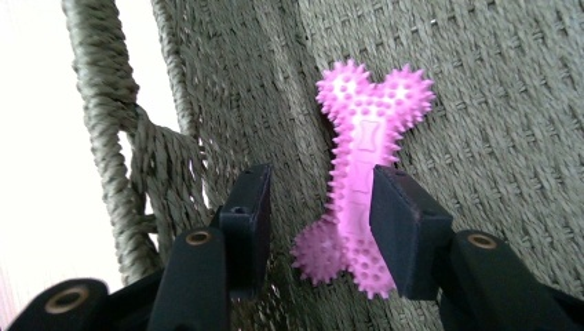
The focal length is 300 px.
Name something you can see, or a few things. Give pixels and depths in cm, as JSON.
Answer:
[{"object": "pink spiky bone-shaped toy", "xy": [361, 186], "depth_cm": 13.6}]

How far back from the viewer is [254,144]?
189 mm

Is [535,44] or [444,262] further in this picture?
[535,44]

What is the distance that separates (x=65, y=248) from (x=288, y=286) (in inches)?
6.94

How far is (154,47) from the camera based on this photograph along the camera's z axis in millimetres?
216

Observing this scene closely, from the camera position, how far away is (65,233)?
22.6 centimetres

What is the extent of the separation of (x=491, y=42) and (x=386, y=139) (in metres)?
0.091

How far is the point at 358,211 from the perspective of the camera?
13.6cm

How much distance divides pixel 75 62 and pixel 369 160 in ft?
0.369

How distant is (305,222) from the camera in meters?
0.180

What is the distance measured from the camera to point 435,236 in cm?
6.9

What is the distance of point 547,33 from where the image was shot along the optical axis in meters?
0.158

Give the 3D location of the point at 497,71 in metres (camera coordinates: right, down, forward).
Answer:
(0.113, -0.052, 0.163)

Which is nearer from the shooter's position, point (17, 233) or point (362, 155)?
point (362, 155)

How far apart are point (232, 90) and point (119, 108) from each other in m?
0.116

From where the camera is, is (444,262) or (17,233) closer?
(444,262)

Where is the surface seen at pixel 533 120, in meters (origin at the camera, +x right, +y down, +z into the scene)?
(0.128, -0.024, 0.157)

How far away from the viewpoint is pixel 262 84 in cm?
19.0
